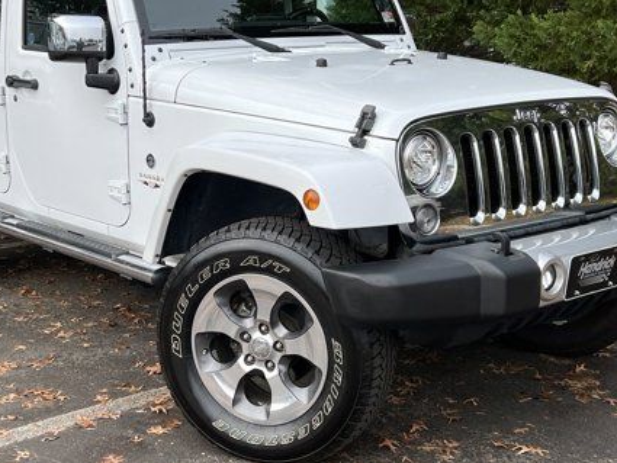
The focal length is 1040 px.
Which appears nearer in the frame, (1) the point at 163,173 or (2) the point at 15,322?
(1) the point at 163,173

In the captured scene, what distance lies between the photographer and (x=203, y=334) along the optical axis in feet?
13.2

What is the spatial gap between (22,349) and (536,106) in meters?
2.79

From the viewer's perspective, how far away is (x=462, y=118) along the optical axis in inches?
152

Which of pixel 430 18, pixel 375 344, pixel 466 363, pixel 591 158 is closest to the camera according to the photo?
pixel 375 344

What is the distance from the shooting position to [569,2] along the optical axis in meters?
9.30

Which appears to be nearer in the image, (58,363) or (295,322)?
(295,322)

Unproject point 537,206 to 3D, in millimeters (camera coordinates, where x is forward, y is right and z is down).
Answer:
(4073, 887, -96)

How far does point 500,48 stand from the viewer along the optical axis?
9.76 meters

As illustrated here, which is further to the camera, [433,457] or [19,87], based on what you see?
[19,87]

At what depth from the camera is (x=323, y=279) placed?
356cm

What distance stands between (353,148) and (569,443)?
150 cm

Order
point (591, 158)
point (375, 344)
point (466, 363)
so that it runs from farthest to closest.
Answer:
1. point (466, 363)
2. point (591, 158)
3. point (375, 344)

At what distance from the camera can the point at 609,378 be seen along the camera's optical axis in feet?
16.2

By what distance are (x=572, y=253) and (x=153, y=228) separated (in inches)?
66.0

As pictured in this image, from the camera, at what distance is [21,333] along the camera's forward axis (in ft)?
17.9

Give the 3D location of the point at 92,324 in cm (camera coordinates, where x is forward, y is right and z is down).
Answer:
(561, -117, 50)

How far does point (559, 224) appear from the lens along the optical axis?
4.09 m

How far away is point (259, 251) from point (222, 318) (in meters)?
0.36

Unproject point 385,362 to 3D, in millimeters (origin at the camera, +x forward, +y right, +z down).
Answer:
(3661, 268, 455)

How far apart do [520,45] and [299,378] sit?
6431 millimetres

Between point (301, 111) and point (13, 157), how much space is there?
203cm

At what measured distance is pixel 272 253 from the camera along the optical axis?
3696 mm
